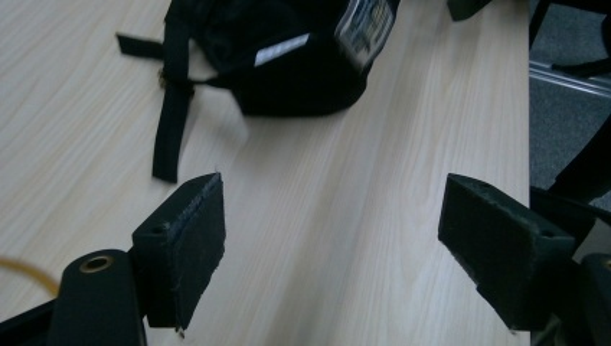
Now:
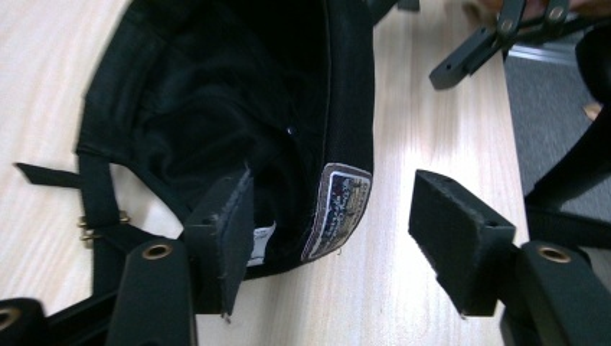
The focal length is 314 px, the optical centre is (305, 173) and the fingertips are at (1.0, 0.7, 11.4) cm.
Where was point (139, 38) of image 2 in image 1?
out of view
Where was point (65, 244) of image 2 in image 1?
[141, 96]
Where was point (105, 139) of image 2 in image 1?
[187, 20]
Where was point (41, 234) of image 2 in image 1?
[124, 86]
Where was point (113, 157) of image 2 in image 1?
[191, 34]
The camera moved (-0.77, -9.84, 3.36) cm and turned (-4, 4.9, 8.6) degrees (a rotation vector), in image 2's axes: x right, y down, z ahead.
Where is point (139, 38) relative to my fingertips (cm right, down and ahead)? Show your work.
In image 1: out of view, so can't triangulate
Depth ≈ 18.6 cm
Right of the camera ≈ -10.0 cm
Down from the camera ≈ -8.1 cm
From the fingertips = (right, down, depth) - fingertips = (-10.0, -8.1, 18.6) - (1.0, 0.7, 11.4) = (-11.0, -8.8, 7.2) cm
Between the fingers? no
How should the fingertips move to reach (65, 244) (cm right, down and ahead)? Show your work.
In image 1: (141, 96)
Lens distortion: small
Corrected for the turn = (141, 96) rotated by (4, -4.9, -8.6) degrees = (90, 97)
Disparity in y = 97 - 244 = -147 px
Pixels from centre = 97 - 173 = -76 px
Depth = (focal length · move down - pixels from centre · move ahead) / disparity = (314 · (-9.84) - (-76) · 3.36) / (-147) = (-3089.76 - (-255.36)) / (-147) = -2834.4 / (-147) = 19.3 cm
Right of the camera ≈ -14.9 cm
Down from the camera ≈ 4.4 cm
From the fingertips = (right, down, depth) - fingertips = (-14.9, 4.4, 19.3) - (1.0, 0.7, 11.4) = (-15.9, 3.7, 7.9) cm
Between the fingers? no
